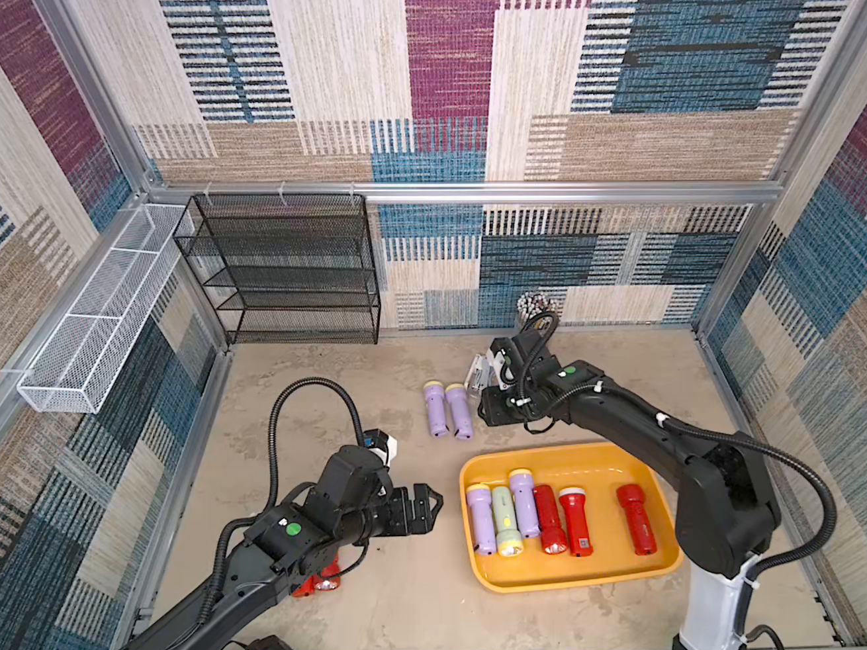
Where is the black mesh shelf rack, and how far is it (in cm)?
(274, 264), 111.0 cm
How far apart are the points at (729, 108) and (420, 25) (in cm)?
54.2
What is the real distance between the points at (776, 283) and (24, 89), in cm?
128.4
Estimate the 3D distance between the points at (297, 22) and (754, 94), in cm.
75.0
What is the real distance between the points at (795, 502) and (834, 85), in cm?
72.8
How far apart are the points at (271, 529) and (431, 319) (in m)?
0.779
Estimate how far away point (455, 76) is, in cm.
81.2
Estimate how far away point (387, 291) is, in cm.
116.6
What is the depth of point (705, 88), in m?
0.836
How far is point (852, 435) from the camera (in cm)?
81.9
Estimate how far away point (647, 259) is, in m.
1.116
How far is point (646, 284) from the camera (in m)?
1.176
